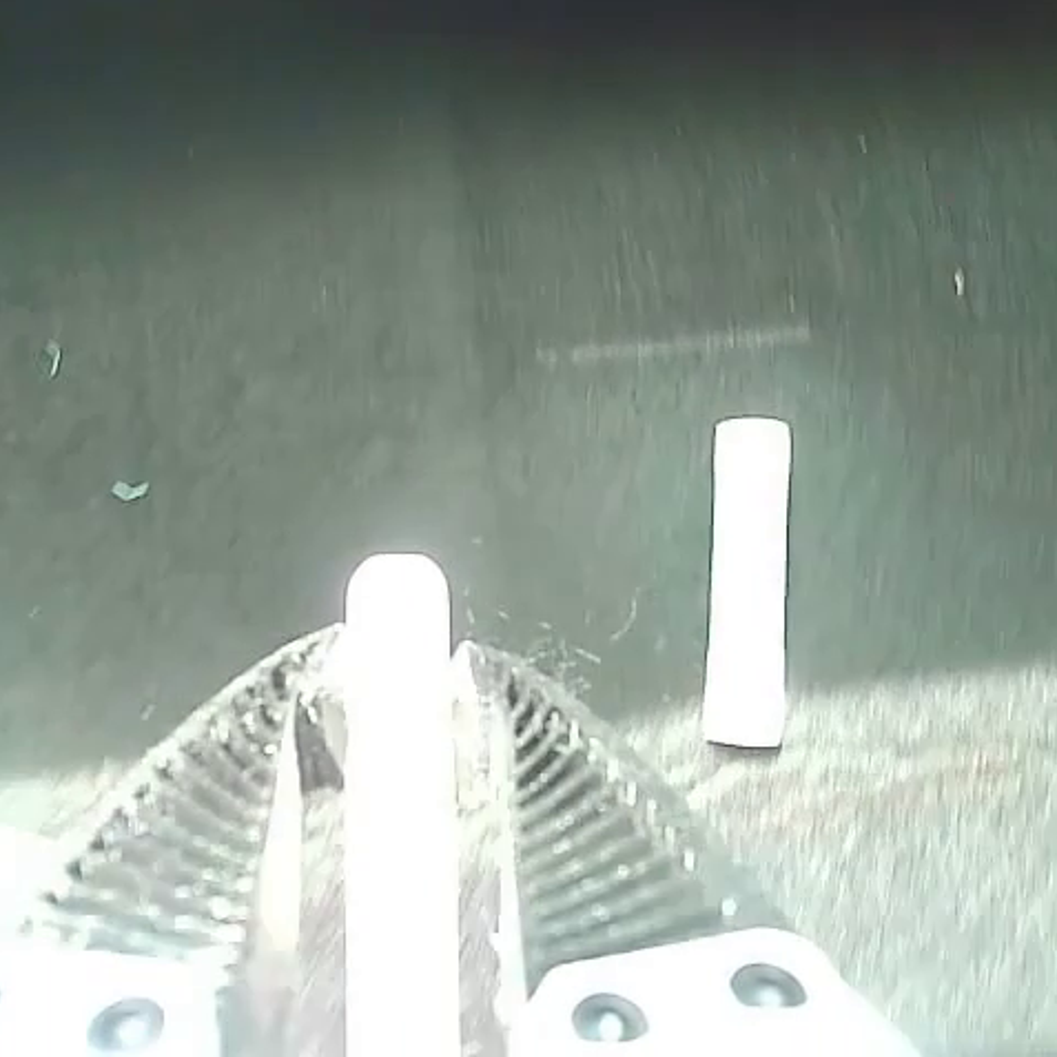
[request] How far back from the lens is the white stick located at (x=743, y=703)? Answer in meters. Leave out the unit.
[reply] 0.284
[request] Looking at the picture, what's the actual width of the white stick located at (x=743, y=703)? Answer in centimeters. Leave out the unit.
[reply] 2.1
